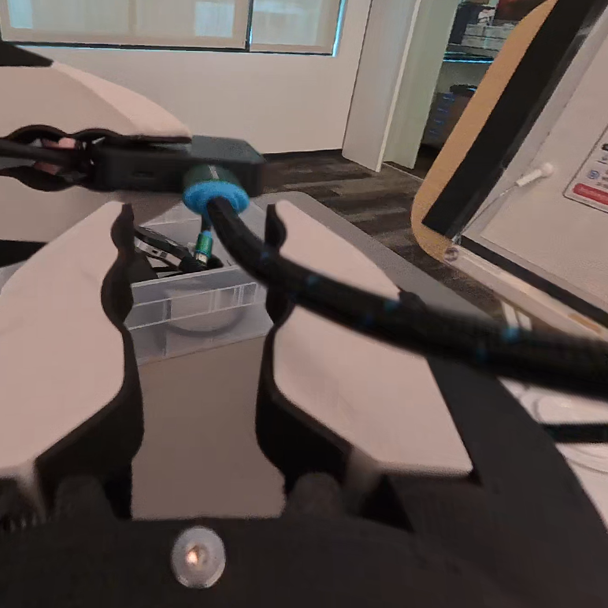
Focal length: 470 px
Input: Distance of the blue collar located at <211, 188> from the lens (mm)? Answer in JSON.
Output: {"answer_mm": 127}
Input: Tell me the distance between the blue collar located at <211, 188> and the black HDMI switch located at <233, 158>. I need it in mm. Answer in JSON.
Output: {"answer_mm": 29}
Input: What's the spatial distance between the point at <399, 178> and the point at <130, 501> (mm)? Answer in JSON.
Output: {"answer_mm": 3419}
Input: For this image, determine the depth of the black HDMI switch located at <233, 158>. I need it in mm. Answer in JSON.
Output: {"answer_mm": 151}
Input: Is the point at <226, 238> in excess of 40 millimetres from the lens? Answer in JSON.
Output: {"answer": true}
